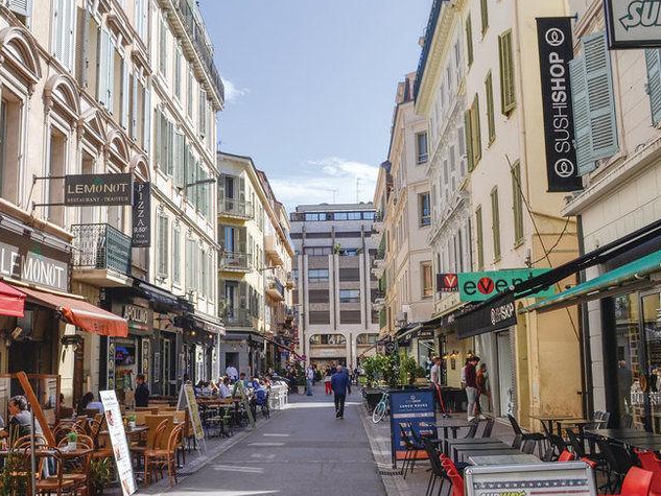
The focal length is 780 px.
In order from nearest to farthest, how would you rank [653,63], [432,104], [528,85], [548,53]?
[653,63], [548,53], [528,85], [432,104]

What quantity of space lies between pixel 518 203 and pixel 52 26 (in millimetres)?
10657

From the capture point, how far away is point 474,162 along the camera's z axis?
22.9m

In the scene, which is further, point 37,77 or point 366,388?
point 366,388

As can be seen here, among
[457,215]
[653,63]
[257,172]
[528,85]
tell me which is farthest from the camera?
[257,172]

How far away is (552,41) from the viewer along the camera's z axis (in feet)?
44.7

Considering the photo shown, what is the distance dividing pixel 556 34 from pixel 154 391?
52.9 ft

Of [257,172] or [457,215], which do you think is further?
[257,172]

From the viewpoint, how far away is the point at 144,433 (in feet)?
42.0

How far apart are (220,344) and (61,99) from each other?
28.2 metres

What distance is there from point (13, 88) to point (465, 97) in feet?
48.1

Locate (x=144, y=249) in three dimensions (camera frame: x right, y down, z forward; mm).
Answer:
(-5365, 31, 22093)

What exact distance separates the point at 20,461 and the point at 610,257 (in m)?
6.91

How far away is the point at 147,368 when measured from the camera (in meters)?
22.9

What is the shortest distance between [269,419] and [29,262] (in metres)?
12.3

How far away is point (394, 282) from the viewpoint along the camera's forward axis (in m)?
49.5

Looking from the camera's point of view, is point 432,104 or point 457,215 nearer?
point 457,215

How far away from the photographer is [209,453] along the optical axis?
14.9 m

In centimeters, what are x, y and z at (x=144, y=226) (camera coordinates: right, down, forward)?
(-485, -57, 1996)

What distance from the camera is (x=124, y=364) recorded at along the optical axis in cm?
2018

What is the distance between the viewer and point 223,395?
20921 millimetres

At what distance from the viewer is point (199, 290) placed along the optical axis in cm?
3144

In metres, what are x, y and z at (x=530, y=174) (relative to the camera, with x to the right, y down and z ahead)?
(4.24, -1.55, 16.84)
